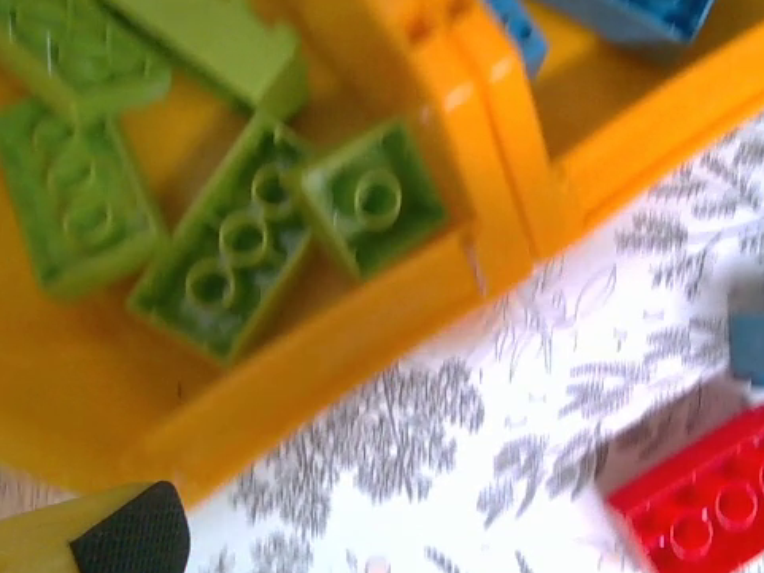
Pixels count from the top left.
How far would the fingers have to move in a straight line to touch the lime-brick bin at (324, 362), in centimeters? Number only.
7.3
